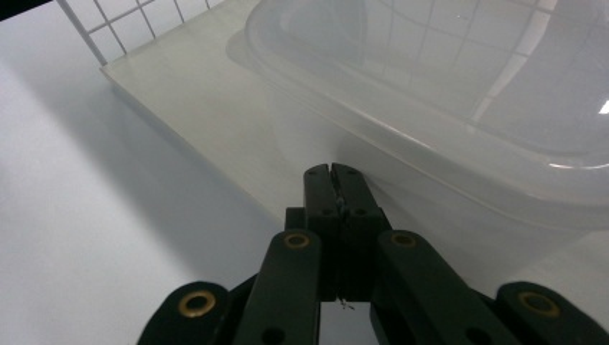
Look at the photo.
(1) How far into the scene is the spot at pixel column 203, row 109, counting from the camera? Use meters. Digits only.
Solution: 0.178
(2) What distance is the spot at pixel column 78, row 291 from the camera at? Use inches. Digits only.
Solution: 5.5
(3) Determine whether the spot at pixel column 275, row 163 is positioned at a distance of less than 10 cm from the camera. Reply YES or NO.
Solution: NO
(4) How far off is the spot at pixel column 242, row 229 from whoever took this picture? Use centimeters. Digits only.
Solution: 14.9
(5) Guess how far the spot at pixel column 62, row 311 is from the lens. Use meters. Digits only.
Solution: 0.134
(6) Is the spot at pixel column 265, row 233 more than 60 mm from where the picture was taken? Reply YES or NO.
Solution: YES
